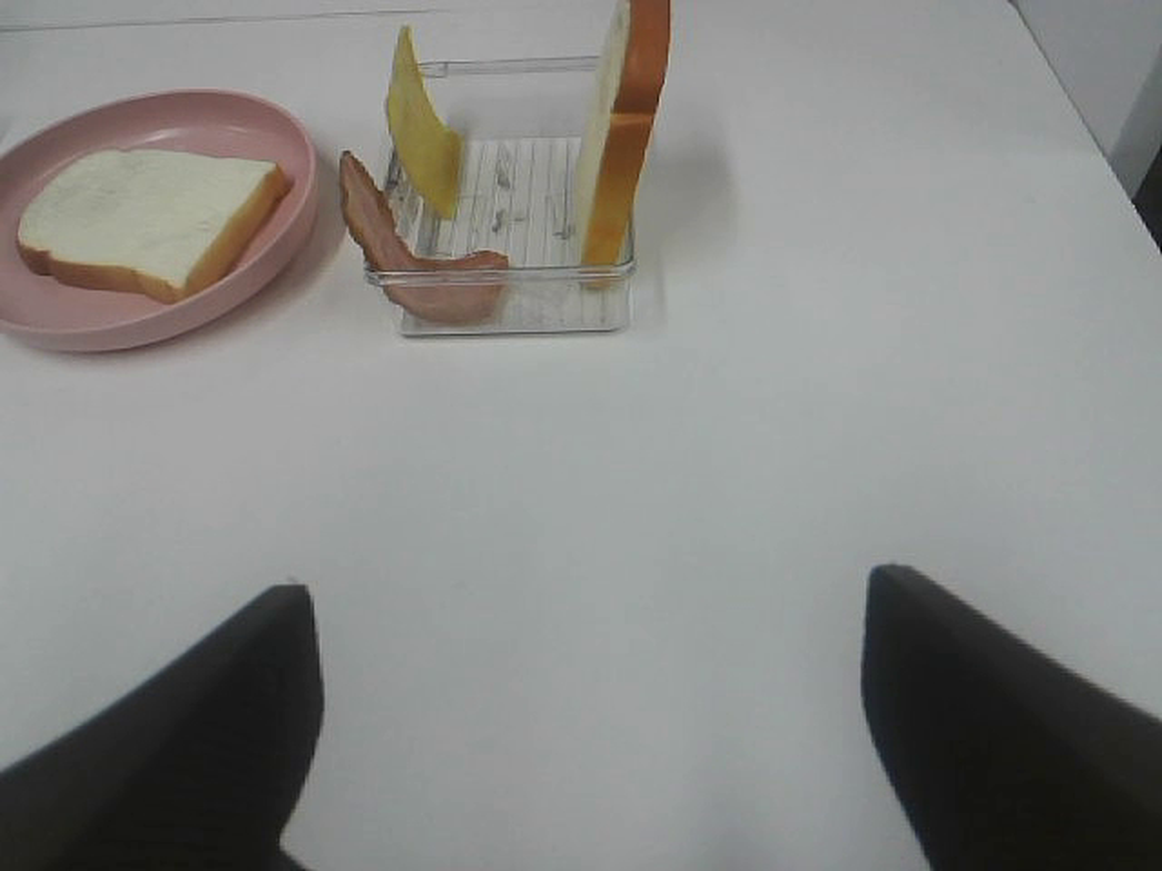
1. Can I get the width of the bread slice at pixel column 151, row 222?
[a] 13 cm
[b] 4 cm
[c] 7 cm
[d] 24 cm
a
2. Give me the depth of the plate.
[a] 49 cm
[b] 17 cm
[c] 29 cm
a
